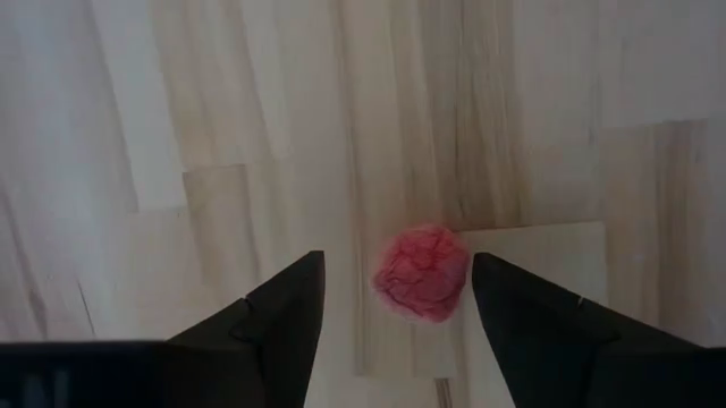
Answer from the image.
> In this picture, how far from the camera is point (98, 181) in centimetres?
It's 14.4 centimeters away.
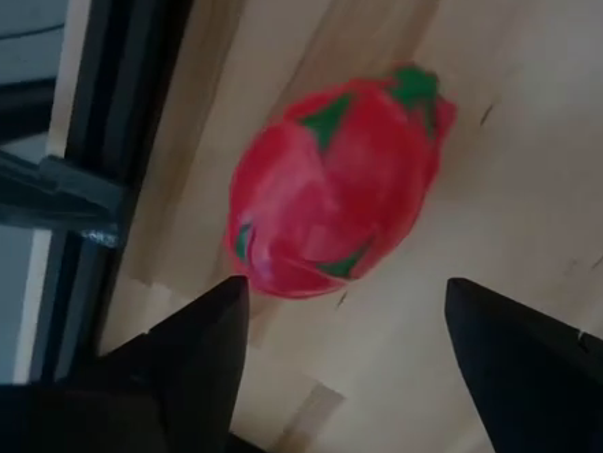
> In this picture, how far from the camera is point (59, 166) in centimetres?
It's 14.1 centimeters away.
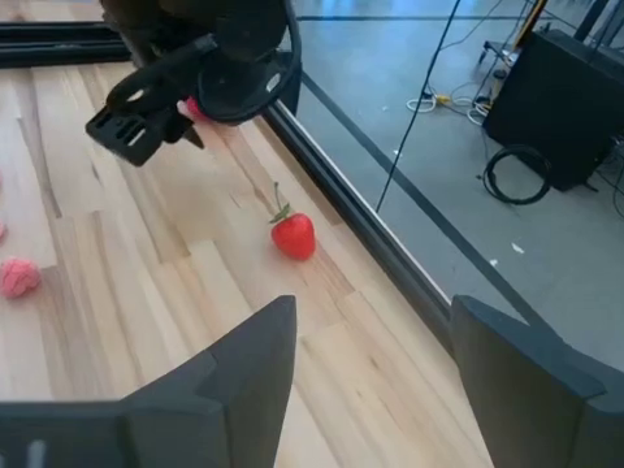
> In this picture, how far from the camera is point (505, 295) in centimetres?
It's 156.5 centimeters away.
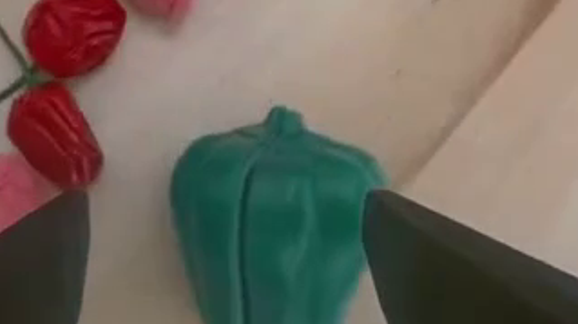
> In this picture, how far from the camera is point (544, 248) in centimetres?
It's 19.7 centimeters away.
